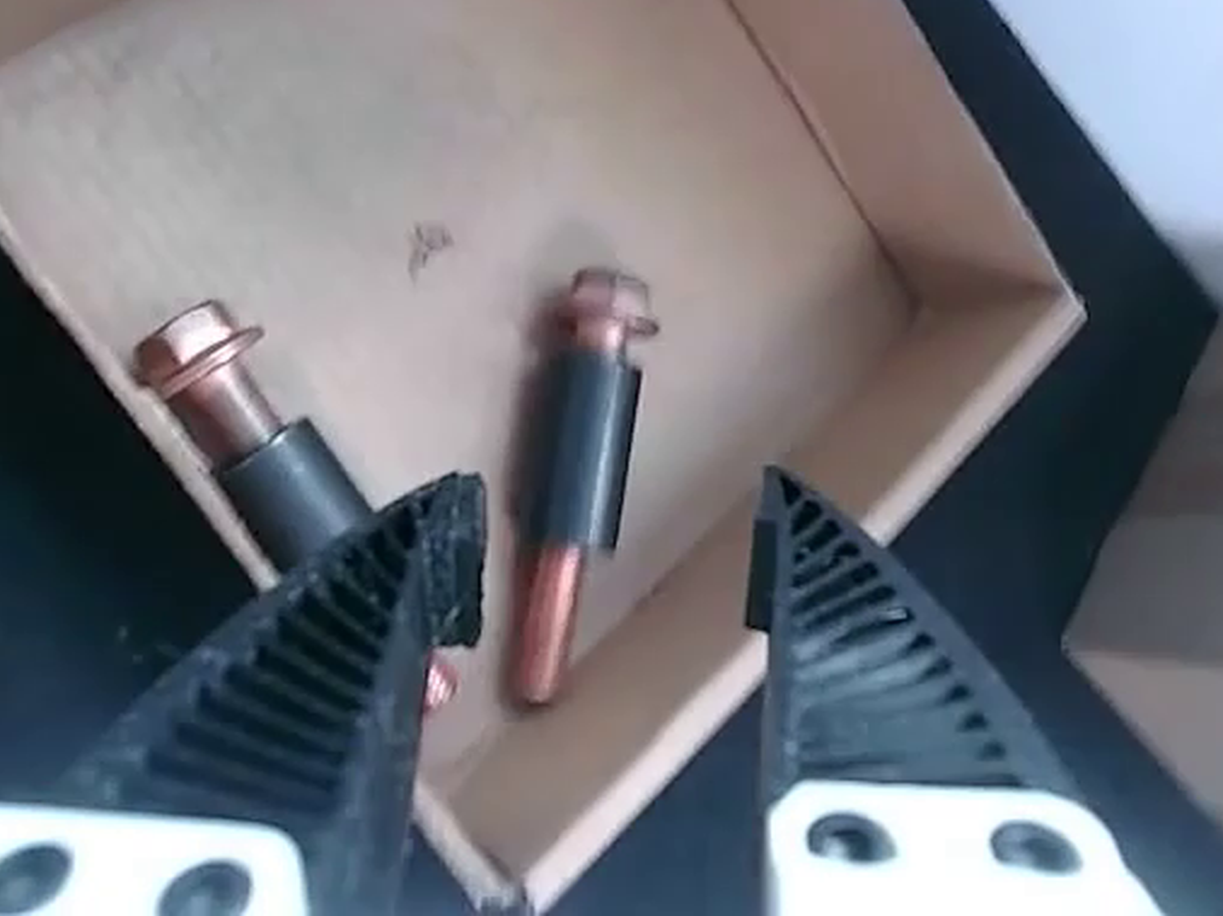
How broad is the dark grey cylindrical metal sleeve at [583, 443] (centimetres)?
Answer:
1.8 centimetres
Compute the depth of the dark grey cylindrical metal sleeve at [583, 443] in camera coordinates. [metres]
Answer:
0.205 metres
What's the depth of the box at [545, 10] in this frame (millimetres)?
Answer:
222 millimetres
